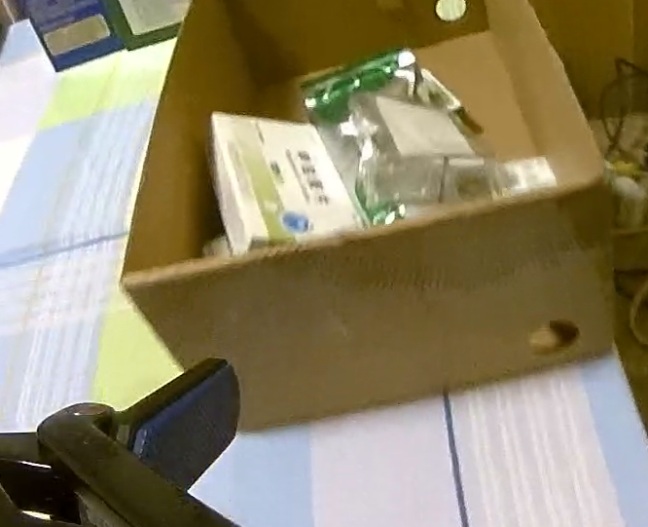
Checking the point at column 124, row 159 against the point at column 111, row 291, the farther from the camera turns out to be the point at column 124, row 159.
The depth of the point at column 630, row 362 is 69 centimetres.
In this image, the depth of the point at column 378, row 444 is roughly 37 centimetres.
